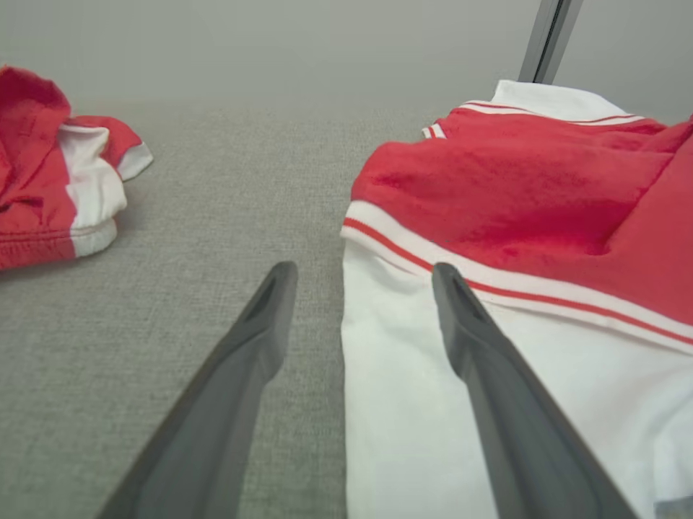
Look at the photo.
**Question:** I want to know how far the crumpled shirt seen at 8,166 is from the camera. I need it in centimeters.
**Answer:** 19.2 cm.

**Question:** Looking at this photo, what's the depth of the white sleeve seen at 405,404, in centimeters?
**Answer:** 12.3 cm.

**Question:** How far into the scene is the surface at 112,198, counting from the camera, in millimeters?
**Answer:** 184 mm.

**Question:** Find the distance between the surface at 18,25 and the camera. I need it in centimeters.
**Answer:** 57.8 cm.

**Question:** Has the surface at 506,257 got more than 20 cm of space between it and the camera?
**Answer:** No.

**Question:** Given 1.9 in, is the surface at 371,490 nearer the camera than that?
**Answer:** No.

